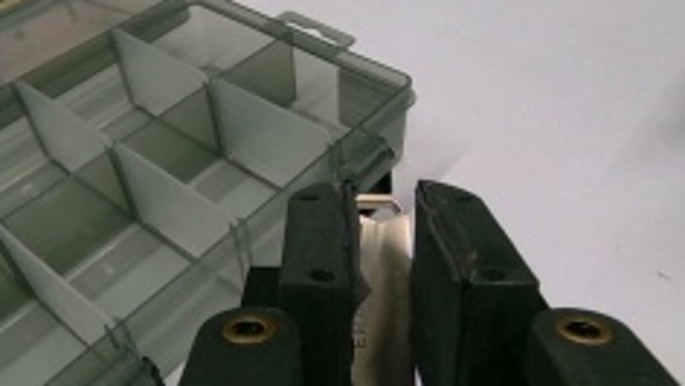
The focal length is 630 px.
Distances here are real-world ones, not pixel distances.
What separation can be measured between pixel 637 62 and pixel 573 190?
108 millimetres

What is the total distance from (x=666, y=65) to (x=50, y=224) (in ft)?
0.982

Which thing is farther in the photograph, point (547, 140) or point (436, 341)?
point (547, 140)

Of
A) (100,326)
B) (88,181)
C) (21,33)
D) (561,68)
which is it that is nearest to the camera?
(100,326)

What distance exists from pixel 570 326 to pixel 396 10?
1.056 feet

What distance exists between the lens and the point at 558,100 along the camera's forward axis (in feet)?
1.013

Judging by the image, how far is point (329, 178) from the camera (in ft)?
0.734

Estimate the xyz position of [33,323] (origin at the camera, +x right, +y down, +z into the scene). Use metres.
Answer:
(-0.109, 0.046, 0.217)

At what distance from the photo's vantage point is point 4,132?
261 mm

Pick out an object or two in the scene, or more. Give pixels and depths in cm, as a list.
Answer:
- organiser box (56, 204): 21.5 cm

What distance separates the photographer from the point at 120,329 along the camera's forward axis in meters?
0.170

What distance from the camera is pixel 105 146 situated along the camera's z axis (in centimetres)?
22.3

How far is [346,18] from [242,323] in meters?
0.314

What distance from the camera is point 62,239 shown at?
22.4cm

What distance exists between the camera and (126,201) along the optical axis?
0.792ft

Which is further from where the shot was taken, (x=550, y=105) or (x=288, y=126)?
(x=550, y=105)

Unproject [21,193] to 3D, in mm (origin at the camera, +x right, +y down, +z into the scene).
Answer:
(-136, 0, 266)

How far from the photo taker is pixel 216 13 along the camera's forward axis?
0.993 ft
